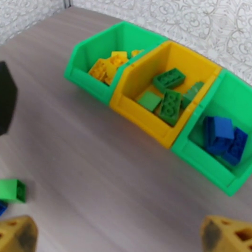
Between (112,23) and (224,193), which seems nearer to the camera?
(224,193)

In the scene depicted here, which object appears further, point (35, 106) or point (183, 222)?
point (35, 106)

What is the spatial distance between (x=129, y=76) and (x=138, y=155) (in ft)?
0.41

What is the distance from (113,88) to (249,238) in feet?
0.94

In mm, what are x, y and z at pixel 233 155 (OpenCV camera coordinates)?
(177, 48, 285)

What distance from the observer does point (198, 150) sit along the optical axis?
26.5cm

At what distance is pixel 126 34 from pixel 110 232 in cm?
39.2

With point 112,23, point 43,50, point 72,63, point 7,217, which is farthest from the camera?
point 112,23

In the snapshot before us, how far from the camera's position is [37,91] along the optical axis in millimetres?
381

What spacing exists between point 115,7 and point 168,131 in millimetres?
511

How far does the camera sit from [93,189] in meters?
0.28

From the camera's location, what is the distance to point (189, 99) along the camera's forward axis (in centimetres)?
33.1

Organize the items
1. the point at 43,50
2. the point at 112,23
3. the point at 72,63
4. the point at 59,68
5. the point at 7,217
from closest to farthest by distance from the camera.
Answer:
the point at 7,217, the point at 72,63, the point at 59,68, the point at 43,50, the point at 112,23

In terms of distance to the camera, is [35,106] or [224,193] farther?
[35,106]

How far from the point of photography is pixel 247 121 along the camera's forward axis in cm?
33.6

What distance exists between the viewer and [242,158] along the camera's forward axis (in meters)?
0.28

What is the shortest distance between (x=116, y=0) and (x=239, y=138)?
546 mm

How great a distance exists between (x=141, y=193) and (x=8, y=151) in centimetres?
23.8

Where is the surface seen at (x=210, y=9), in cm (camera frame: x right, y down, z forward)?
(21.0, -29.0, 38.6)

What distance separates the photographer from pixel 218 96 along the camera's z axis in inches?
14.00

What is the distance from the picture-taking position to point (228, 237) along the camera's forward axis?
64mm

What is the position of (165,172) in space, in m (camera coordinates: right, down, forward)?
(0.061, 0.071, 0.294)

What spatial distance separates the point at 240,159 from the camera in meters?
0.28
